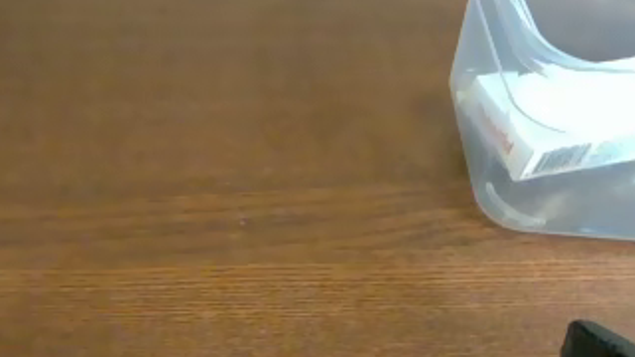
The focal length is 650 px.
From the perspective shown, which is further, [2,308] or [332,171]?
[332,171]

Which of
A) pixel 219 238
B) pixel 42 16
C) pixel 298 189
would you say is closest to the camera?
pixel 219 238

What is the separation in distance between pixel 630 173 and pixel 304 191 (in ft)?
0.45

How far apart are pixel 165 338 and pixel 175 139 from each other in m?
0.11

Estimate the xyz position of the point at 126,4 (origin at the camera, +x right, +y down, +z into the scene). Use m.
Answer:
(-0.122, -0.110, 0.393)

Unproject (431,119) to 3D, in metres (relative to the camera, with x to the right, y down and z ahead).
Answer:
(0.059, -0.031, 0.345)

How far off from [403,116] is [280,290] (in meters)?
0.13

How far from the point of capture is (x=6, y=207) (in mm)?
280

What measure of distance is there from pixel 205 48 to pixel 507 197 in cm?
18.7

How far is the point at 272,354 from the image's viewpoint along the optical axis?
24.9 centimetres

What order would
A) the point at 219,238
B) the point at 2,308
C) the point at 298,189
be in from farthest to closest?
the point at 298,189 > the point at 219,238 > the point at 2,308

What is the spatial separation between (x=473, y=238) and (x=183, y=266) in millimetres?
127

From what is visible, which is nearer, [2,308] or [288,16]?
[2,308]

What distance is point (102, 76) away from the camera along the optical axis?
345mm

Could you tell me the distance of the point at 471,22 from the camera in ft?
1.01

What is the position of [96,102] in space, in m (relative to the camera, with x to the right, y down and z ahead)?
(-0.118, -0.041, 0.331)

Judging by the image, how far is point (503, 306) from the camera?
0.900 ft

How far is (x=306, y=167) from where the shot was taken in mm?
315

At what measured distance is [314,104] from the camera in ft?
1.13

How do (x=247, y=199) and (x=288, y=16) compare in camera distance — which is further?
(x=288, y=16)

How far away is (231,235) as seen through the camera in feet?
0.93

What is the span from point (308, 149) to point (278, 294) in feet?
0.28

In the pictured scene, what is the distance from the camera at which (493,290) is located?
0.915 ft
